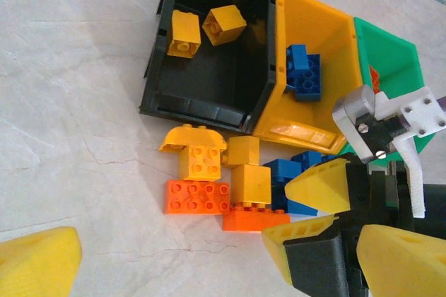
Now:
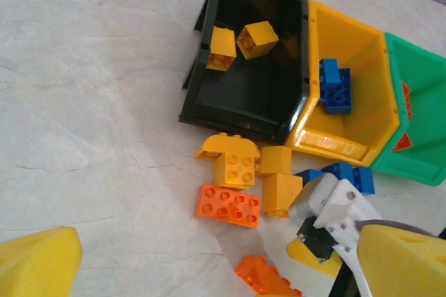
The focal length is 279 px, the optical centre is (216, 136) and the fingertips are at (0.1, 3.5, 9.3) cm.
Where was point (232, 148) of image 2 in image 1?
[196, 141]
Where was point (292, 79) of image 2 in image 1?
[259, 66]
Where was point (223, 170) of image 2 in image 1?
[187, 163]
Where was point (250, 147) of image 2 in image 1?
[216, 138]
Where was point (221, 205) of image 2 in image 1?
[188, 200]
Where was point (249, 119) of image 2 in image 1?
[214, 109]
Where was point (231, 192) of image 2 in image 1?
[198, 185]
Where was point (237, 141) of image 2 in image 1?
[201, 132]
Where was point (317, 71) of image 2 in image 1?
[284, 57]
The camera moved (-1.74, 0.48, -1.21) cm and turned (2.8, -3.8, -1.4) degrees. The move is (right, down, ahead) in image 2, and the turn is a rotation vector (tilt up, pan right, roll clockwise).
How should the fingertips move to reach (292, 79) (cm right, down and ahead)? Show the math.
Match in image 1: (259, 66)
Lens distortion: small
With the camera's turn undone = (259, 66) rotated by (-2.8, 3.8, 1.4) degrees = (279, 81)
Parallax in x = 279 - 292 = -13 px
Pixels from centre = 279 - 216 = 63 px
Depth = (focal length * move right - pixels from centre * move ahead) / parallax = (279 * (-1.74) - 63 * (-1.21)) / (-13) = (-485.46 - (-76.23)) / (-13) = -409.23 / (-13) = 31.5 cm
Right of the camera = (x - centre x) * depth / focal length = (292 - 216) * 31.5 / 279 = 8.6 cm
Down from the camera = (y - centre y) * depth / focal length = (79 - 136) * 31.5 / 279 = -6.4 cm
From the fingertips = (right, down, depth) - fingertips = (8.6, -6.4, 31.5) - (0.1, 3.5, 9.3) = (8.5, -9.9, 22.2) cm
Between the fingers? no
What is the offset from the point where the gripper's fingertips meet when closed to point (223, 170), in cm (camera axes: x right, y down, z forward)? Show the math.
Match in image 1: (187, 163)
Lens distortion: small
With the camera's turn undone = (187, 163) rotated by (-2.8, 3.8, 1.4) degrees = (205, 176)
Parallax in x = 205 - 223 = -18 px
Pixels from centre = 205 - 216 = -11 px
Depth = (focal length * move right - pixels from centre * move ahead) / parallax = (279 * (-1.74) - (-11) * (-1.21)) / (-18) = (-485.46 - 13.31) / (-18) = -498.77 / (-18) = 27.7 cm
Right of the camera = (x - centre x) * depth / focal length = (223 - 216) * 27.7 / 279 = 0.7 cm
Down from the camera = (y - centre y) * depth / focal length = (170 - 136) * 27.7 / 279 = 3.4 cm
From the fingertips = (right, down, depth) - fingertips = (0.7, 3.4, 27.7) - (0.1, 3.5, 9.3) = (0.6, -0.1, 18.4) cm
Between the fingers? no
